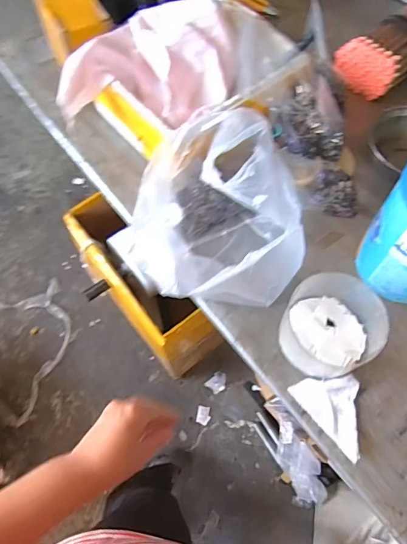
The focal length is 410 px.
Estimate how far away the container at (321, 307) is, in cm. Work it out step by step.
Opposite edges: (278, 328), (389, 328)
Physical span ~ 13.8 cm
Span in the image = 389 - 278 = 111 px
Depth = focal length * physical span / span in the image = 410 * 13.8 / 111 = 51.0 cm
